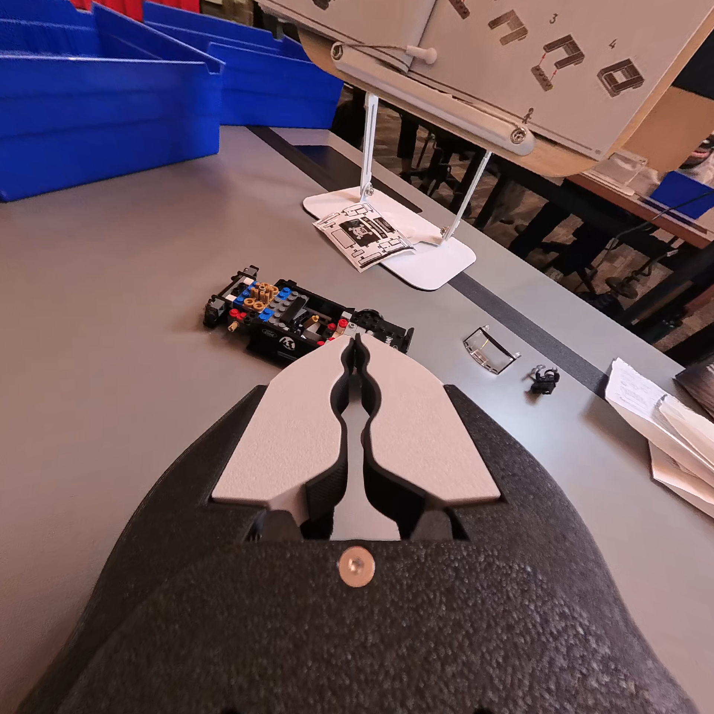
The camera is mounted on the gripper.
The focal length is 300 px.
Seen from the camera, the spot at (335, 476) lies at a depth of 7cm.
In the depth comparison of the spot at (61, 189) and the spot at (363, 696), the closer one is the spot at (363, 696).
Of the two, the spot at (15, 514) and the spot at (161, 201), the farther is the spot at (161, 201).
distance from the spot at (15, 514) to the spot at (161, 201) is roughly 31cm
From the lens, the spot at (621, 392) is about 31cm away.
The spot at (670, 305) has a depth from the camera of 141cm.
